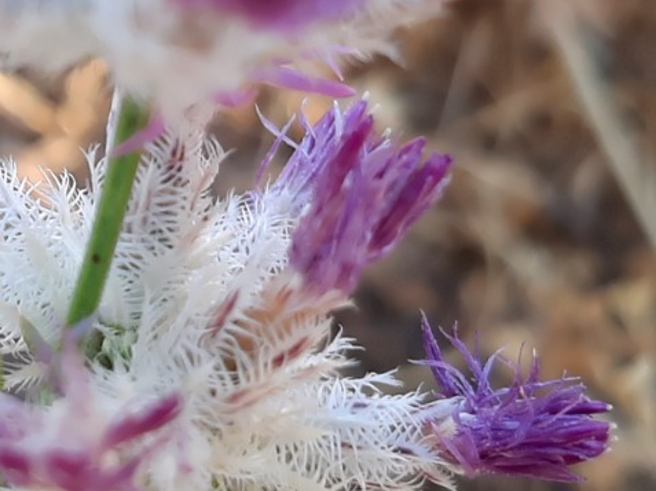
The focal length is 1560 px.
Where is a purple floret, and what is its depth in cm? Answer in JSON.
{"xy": [355, 197], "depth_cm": 6.8}
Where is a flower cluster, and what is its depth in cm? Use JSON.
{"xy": [195, 339], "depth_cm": 7.3}
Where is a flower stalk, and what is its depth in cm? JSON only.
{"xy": [107, 208], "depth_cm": 7.0}
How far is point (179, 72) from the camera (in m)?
0.058
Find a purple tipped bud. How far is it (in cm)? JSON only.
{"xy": [73, 454], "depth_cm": 6.3}
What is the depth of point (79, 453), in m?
0.063
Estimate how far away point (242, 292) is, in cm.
7.4
